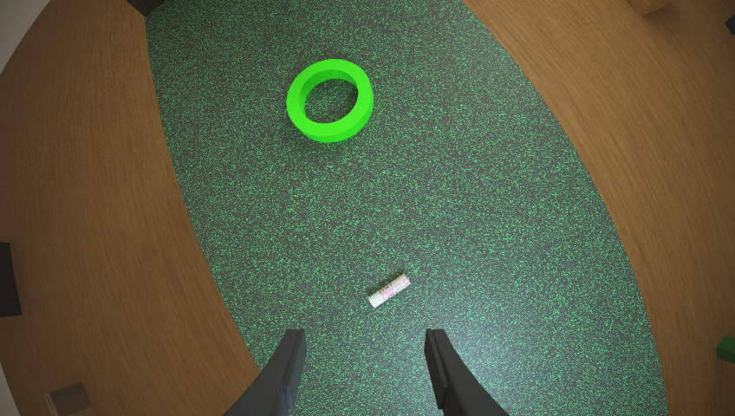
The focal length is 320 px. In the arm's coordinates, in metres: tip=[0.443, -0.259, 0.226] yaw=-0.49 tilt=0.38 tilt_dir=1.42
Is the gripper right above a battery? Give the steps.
Battery: at (389, 290)
Spot straight below the gripper: (391, 283)
Offset right in the image ≈ -0.002 m
Offset up in the image ≈ -0.008 m
Image right, in the arm's axes = (cos(yaw), sin(yaw)) = (cos(-0.49), sin(-0.49)) = (0.882, -0.471)
Image up, in the arm's axes = (-sin(yaw), cos(yaw)) = (0.471, 0.882)
Move = offset right × image right + offset up × image up = -0.002 × (0.882, -0.471) + (-0.008) × (0.471, 0.882) = (-0.006, -0.006) m
Goal = tip + move = (0.443, -0.259) + (-0.006, -0.006) = (0.437, -0.265) m
Length of the move = √((-0.006)² + (-0.006)²) = 0.008 m
Lined up (within 0.02 m)? 0.008 < 0.02, so yes
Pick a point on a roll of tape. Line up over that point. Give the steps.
Roll of tape: at (315, 79)
Spot straight below the gripper: (391, 283)
Offset right in the image ≈ -0.094 m
Offset up in the image ≈ 0.256 m
Image right, in the arm's axes = (cos(yaw), sin(yaw)) = (cos(-0.49), sin(-0.49)) = (0.882, -0.471)
Image up, in the arm's axes = (-sin(yaw), cos(yaw)) = (0.471, 0.882)
Move = offset right × image right + offset up × image up = -0.094 × (0.882, -0.471) + 0.256 × (0.471, 0.882) = (0.038, 0.270) m
Goal = tip + move = (0.443, -0.259) + (0.038, 0.270) = (0.481, 0.011) m
Length of the move = √(0.038² + 0.270²) = 0.273 m
Already lined up (within 0.02 m)? 0.273 ≥ 0.02, so no
